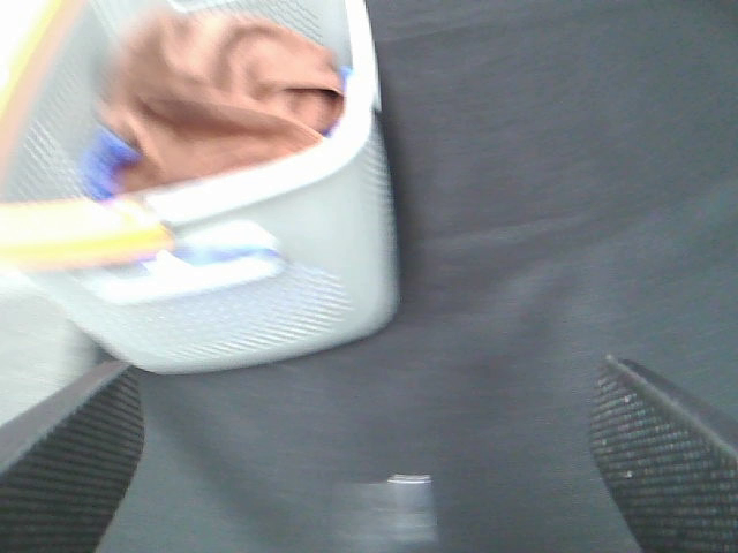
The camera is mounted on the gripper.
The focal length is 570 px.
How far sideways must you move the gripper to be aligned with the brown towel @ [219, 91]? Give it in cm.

Close to 13 centimeters left.

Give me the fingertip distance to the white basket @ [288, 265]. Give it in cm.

Around 24 centimeters to the white basket @ [288, 265].

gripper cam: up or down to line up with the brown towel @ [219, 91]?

Up, as the camera sees it.

